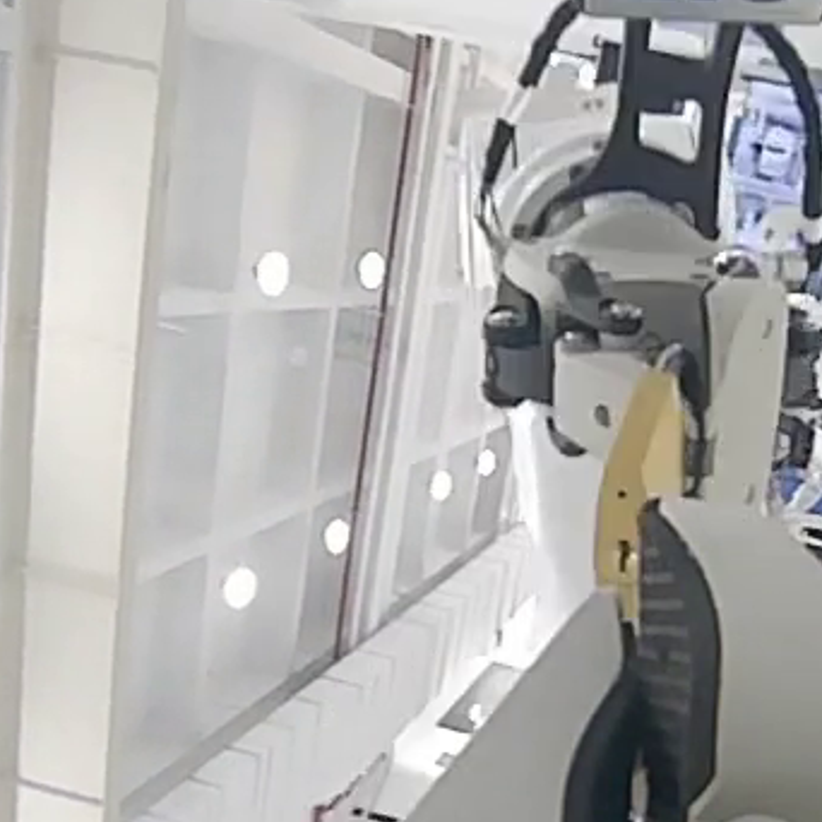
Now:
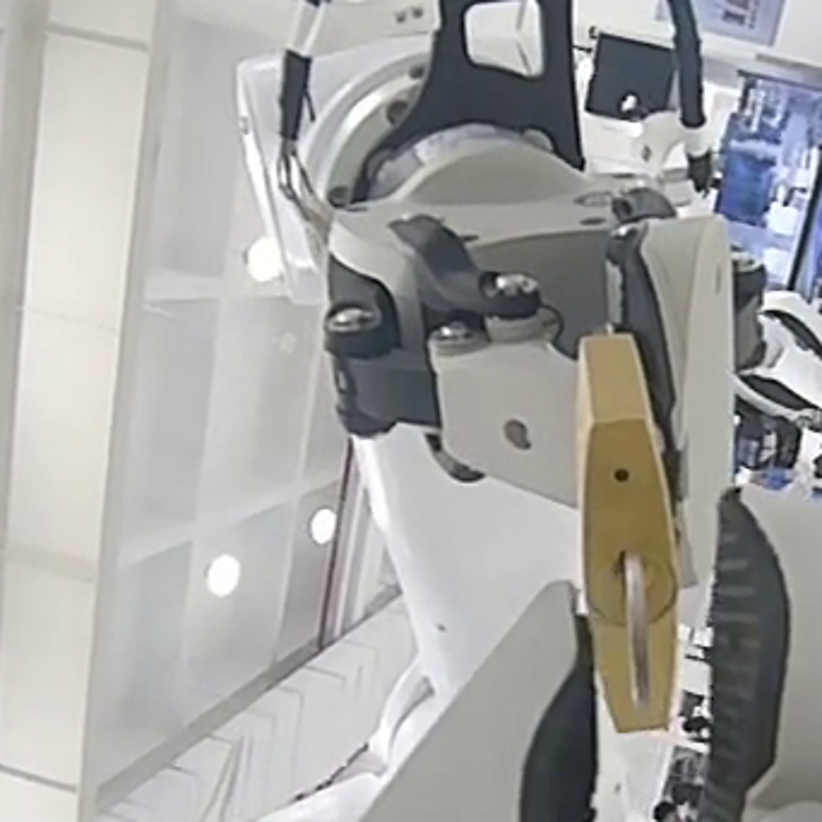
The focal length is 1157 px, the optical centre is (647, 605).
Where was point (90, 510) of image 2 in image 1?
[108, 523]
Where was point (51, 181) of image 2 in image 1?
[64, 199]
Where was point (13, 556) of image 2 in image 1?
[33, 569]
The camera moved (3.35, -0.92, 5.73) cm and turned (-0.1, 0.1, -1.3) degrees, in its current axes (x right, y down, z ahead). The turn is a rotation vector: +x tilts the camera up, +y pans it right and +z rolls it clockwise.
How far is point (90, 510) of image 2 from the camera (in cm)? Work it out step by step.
Same point in image 1: (108, 523)
Lens distortion: too large to triangulate
Depth by eye ≈ 389.2 cm
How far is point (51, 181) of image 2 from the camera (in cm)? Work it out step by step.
Same point in image 1: (64, 199)
Lens distortion: too large to triangulate
Depth by eye ≈ 368.7 cm
